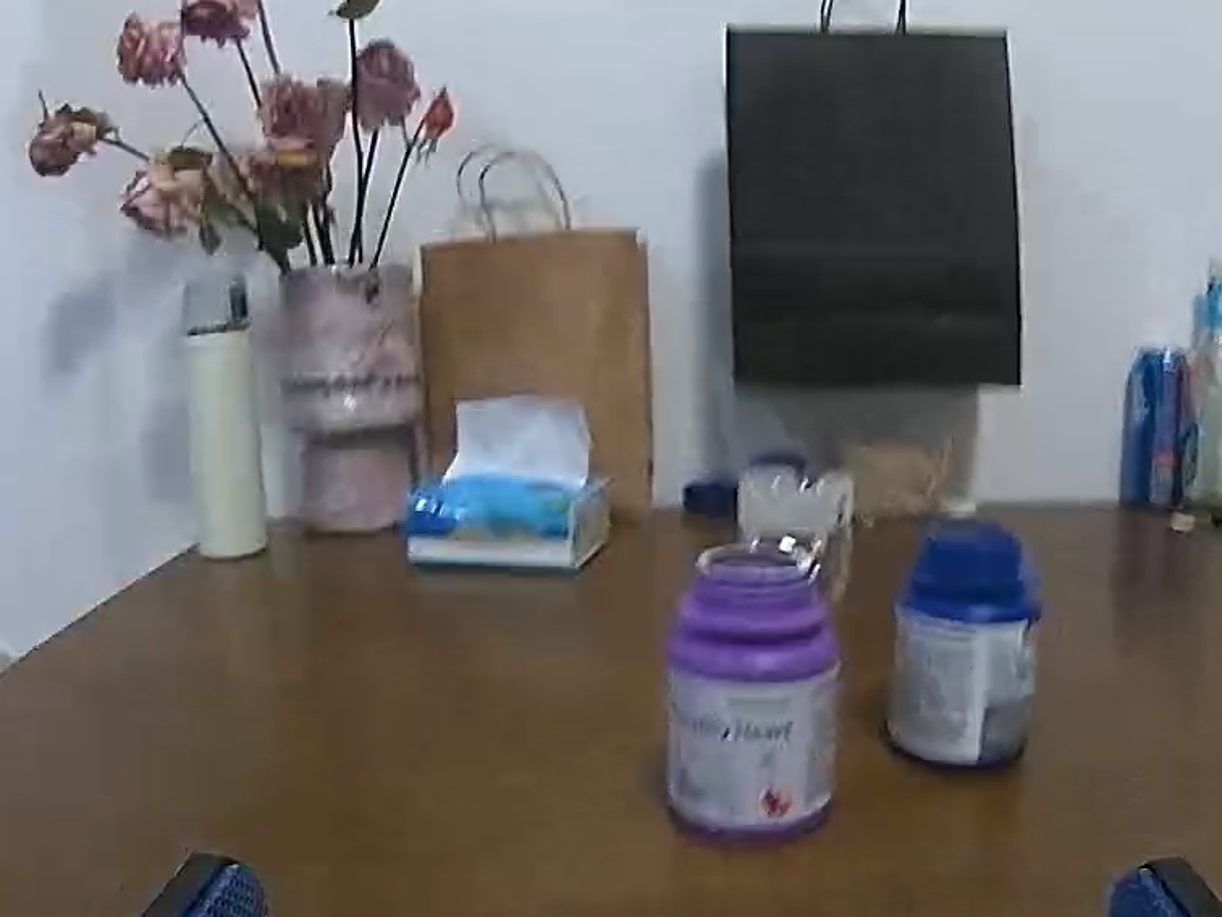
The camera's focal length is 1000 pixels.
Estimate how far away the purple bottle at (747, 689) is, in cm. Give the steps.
Physical span ≈ 5.9 cm
Edges: (669, 689), (836, 689)
Span in the image = 836 - 669 = 167 px
Depth = focal length · physical span / span in the image = 1000 · 5.9 / 167 = 35.3 cm
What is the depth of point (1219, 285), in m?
0.91
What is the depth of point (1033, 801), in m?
0.38
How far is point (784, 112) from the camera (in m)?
0.78
